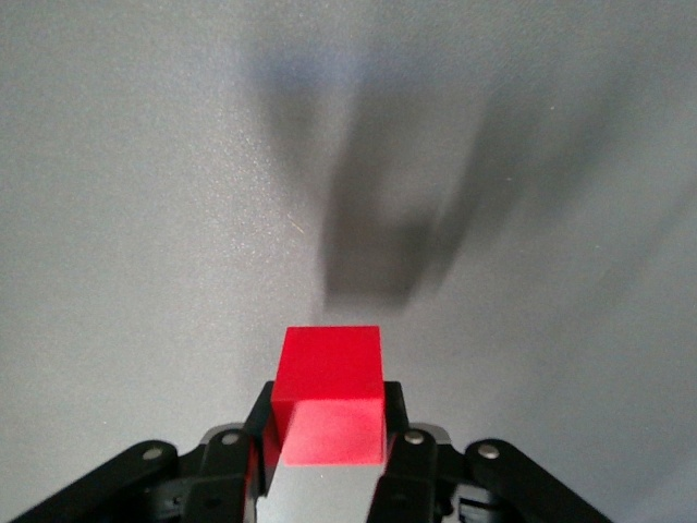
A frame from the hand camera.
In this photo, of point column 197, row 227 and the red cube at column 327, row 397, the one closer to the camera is the red cube at column 327, row 397.
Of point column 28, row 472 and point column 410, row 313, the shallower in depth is point column 410, row 313.
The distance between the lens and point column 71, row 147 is 15.1cm.
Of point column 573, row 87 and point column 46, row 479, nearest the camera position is point column 573, row 87.
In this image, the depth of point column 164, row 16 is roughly 12.9cm.
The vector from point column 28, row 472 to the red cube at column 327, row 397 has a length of 24.8cm.
